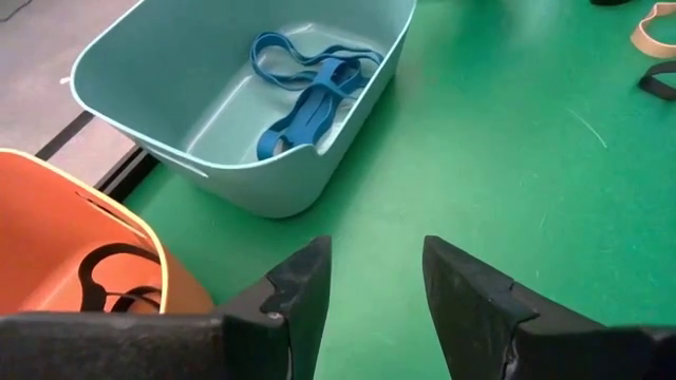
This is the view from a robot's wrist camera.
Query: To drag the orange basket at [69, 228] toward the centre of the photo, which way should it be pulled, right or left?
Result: right
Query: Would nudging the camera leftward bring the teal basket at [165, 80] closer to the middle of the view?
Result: yes
